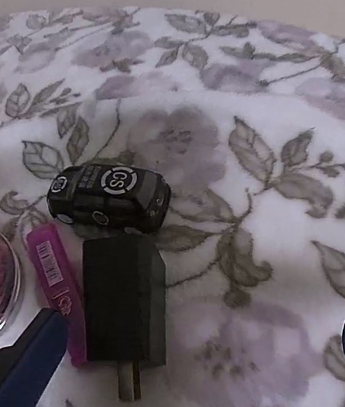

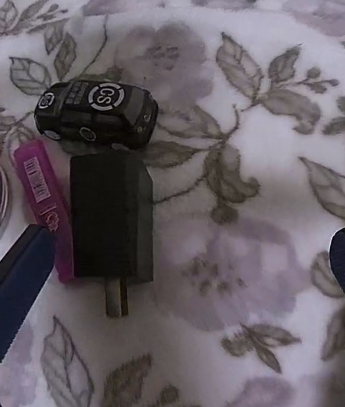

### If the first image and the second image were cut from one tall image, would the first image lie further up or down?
Up.

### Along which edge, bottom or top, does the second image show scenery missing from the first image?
Bottom.

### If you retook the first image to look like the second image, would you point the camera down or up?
Down.

